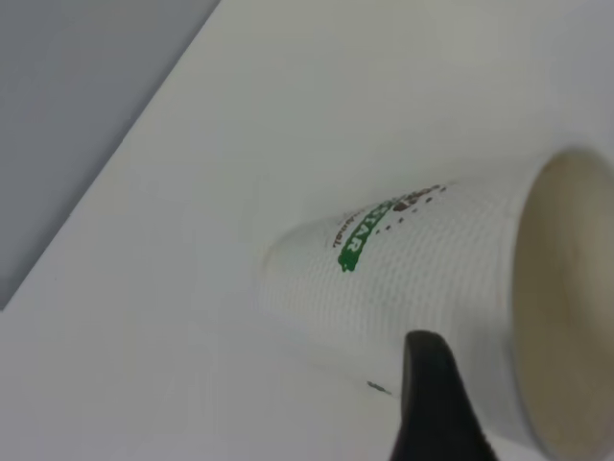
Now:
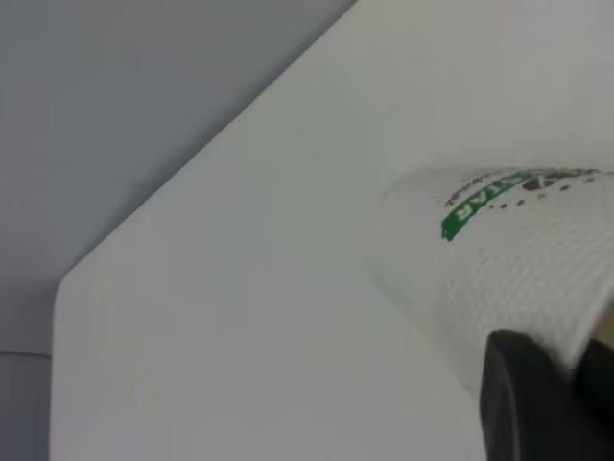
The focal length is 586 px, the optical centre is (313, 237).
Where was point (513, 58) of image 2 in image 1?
[294, 120]
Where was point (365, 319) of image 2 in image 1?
[228, 353]
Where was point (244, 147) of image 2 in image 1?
[102, 222]
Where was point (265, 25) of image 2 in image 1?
[97, 113]
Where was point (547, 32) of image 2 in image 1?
[312, 97]
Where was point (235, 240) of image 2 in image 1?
[111, 308]
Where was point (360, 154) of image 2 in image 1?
[199, 213]
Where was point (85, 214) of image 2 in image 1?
out of view
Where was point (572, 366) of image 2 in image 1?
on the gripper
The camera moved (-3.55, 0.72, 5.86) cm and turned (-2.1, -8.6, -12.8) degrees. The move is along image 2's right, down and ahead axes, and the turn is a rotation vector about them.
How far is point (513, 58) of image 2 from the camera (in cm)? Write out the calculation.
Match in image 1: (294, 120)
Lens distortion: small
Corrected for the turn = (294, 120) rotated by (2.1, 8.6, 12.8) degrees = (411, 105)
Parallax in x = 411 - 513 = -102 px
Pixels from centre = 411 - 313 = 98 px
Depth = (focal length * move right - pixels from centre * move ahead) / parallax = (586 * (-3.55) - 98 * 5.86) / (-102) = (-2080.3 - 574.28) / (-102) = -2654.58 / (-102) = 26.0 cm
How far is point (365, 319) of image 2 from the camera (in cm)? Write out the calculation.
Match in image 1: (228, 353)
Lens distortion: small
Corrected for the turn = (228, 353) rotated by (2.1, 8.6, 12.8) degrees = (295, 318)
Parallax in x = 295 - 365 = -70 px
Pixels from centre = 295 - 313 = -18 px
Depth = (focal length * move right - pixels from centre * move ahead) / parallax = (586 * (-3.55) - (-18) * 5.86) / (-70) = (-2080.3 - (-105.48)) / (-70) = -1974.82 / (-70) = 28.2 cm
